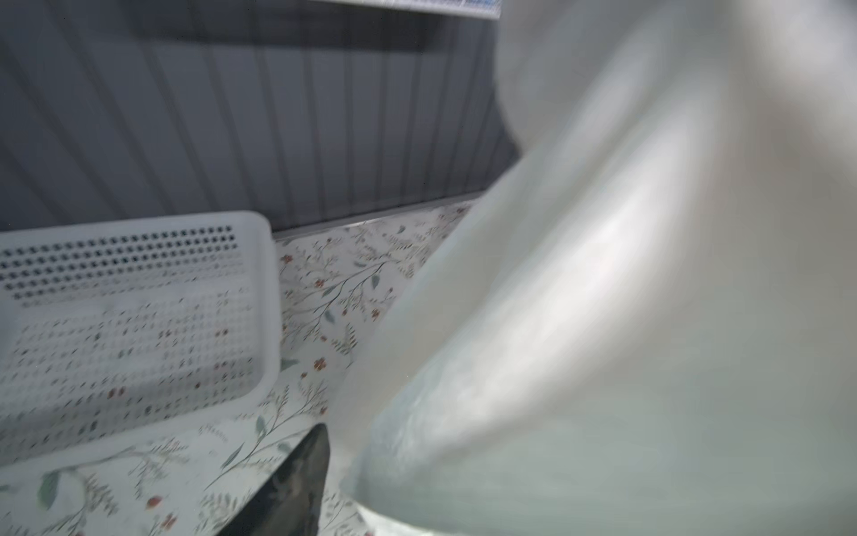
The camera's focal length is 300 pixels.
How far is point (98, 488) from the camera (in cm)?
30.4
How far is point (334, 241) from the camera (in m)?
0.558
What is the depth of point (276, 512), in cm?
6.3
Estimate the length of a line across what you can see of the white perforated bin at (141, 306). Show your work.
Real size: about 25.1 cm
Edge pixels: (124, 221), (144, 440)
Size in pixels = sqrt((144 - 124)^2 + (440 - 221)^2) = 220 px
